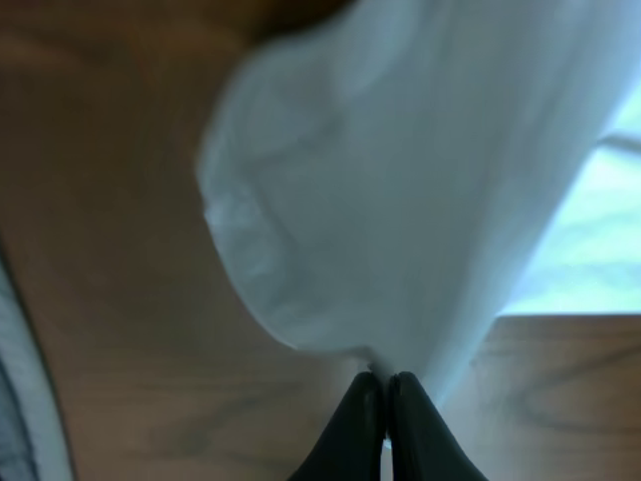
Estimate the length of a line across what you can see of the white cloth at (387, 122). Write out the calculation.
Physical size ≈ 15.5 cm
Endpoints: (262, 53), (552, 213)
Size in the image = √((552 - 262)² + (213 - 53)²) = 331 px
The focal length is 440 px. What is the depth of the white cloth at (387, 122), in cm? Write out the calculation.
Distance from the camera = focal length · physical size / size in the image = 440 · 15.5 / 331 = 20.6 cm
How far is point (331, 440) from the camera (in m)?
0.063
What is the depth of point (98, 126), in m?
0.193
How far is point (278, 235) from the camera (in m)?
0.215
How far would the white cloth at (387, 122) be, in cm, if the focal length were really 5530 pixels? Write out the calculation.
Distance from the camera = focal length · physical size / size in the image = 5530 · 15.5 / 331 = 259.0 cm
